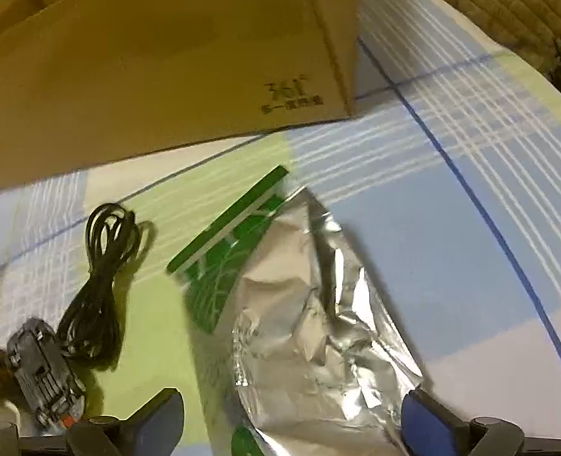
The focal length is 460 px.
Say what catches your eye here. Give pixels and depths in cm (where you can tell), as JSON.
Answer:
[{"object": "checked tablecloth", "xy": [514, 304], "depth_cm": 17.5}, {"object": "open brown cardboard carton", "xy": [143, 58], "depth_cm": 25.2}, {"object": "coiled black cable", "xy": [105, 278]}]

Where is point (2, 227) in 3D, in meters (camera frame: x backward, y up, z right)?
(-0.343, 0.007, -0.230)

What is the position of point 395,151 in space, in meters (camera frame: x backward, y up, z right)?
(-0.249, 0.043, 0.062)

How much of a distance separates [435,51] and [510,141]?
0.103 meters

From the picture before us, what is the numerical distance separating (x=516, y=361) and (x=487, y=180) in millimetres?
95

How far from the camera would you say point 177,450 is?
18.2 centimetres

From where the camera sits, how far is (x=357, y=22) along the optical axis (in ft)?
1.138

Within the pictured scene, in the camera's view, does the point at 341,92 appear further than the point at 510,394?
Yes

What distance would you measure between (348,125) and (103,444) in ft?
0.764

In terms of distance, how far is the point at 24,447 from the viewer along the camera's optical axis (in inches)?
3.04

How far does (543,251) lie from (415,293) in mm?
62

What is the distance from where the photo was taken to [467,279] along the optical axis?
189 mm

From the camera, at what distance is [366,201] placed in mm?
234

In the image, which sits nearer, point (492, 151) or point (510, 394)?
point (510, 394)

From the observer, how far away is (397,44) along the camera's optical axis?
1.031ft

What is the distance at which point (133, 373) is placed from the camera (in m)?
0.215

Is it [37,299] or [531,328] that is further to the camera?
[37,299]

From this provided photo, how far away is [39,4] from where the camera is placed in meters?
0.432
